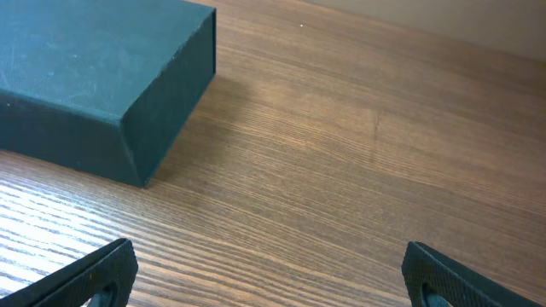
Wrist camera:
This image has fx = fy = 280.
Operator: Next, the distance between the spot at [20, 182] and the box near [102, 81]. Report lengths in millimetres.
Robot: roughly 116 mm
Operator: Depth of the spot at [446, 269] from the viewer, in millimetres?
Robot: 73 mm.
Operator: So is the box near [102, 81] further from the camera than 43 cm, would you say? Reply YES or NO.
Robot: NO
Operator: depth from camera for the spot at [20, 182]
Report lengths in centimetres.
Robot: The depth is 22.3 cm.
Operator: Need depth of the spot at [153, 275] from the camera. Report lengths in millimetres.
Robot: I'd say 194 mm.
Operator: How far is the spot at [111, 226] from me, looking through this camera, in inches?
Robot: Around 8.3 in.
